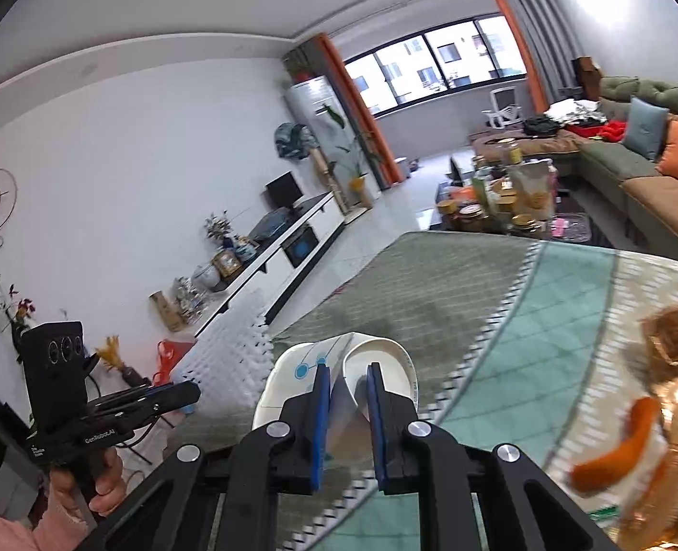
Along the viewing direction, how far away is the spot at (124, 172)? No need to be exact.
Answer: It's roughly 1.5 m from the lens.
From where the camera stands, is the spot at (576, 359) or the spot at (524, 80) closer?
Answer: Looks like the spot at (576, 359).
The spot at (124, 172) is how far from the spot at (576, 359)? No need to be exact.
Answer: Estimated: 2.3 m.
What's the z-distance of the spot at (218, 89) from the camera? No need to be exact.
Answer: It's 2.3 m away.
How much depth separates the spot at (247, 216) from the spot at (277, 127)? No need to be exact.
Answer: 0.5 m more distance.
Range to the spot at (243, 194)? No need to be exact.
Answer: 2.4 m or so.
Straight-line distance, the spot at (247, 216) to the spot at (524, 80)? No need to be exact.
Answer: My estimate is 3.8 m.
